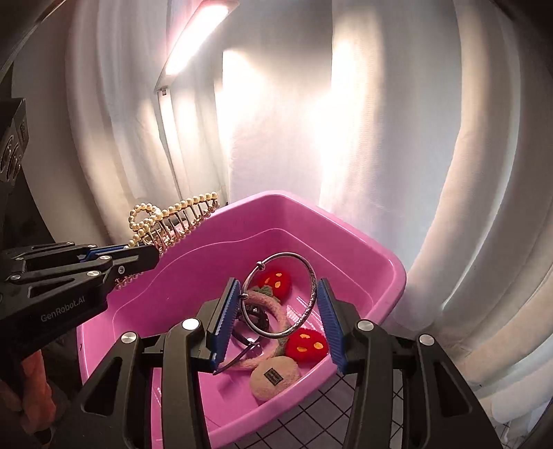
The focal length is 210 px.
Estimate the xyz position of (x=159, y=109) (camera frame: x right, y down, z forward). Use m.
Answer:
(-0.263, -0.283, 0.364)

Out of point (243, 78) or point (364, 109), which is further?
point (243, 78)

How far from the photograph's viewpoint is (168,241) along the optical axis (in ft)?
0.508

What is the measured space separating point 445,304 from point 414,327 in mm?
62

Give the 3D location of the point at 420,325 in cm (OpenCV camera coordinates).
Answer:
(21.9, 13.8, 24.9)

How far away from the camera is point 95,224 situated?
0.449m

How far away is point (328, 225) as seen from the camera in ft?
0.892

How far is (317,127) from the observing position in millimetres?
311

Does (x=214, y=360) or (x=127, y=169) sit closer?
(x=214, y=360)

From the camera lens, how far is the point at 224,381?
0.269 meters

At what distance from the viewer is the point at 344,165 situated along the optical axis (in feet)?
0.757

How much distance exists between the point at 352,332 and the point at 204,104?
57.3 cm

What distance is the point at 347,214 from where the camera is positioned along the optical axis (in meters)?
0.263

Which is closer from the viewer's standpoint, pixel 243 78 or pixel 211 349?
pixel 211 349

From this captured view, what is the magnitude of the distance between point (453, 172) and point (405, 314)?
21.4 centimetres

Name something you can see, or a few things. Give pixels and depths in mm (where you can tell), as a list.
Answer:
- pink fuzzy headband (269, 304): 347 mm
- silver bangle (311, 276)
- pink bin (346, 221): 271 mm

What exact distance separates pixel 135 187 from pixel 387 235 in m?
0.608

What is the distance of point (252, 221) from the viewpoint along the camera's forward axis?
1.061ft
